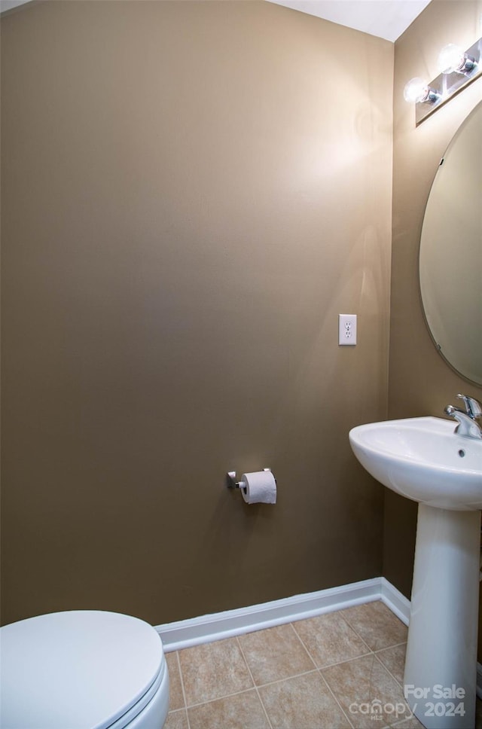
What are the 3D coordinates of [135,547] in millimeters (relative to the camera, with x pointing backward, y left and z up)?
(-1271, 372, -650)

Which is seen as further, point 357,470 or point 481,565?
point 357,470

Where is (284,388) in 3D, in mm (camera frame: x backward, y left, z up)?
(-1411, -170, -96)

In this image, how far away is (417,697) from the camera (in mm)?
1075

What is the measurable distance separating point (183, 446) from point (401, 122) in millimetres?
1553

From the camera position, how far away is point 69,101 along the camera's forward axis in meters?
1.15

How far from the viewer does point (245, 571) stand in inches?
55.3

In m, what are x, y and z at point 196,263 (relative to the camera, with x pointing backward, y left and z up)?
(-1.28, 0.16, 0.36)

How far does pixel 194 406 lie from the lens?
1310 millimetres

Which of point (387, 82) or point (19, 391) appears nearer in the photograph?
point (19, 391)

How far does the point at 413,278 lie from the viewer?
1.42 metres

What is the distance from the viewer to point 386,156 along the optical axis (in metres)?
1.51

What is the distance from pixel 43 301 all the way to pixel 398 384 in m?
1.37

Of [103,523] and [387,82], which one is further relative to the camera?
[387,82]

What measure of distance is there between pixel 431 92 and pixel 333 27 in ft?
1.64

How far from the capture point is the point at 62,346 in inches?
46.3

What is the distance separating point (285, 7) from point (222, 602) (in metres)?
2.26

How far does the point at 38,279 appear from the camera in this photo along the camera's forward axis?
45.2 inches

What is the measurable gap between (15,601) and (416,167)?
2101 millimetres

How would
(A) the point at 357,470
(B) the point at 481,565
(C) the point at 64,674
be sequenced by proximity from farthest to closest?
(A) the point at 357,470 > (B) the point at 481,565 > (C) the point at 64,674

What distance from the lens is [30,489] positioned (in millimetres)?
1170

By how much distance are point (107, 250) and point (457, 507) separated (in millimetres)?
1262

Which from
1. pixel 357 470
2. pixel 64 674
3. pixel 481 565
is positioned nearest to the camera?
pixel 64 674
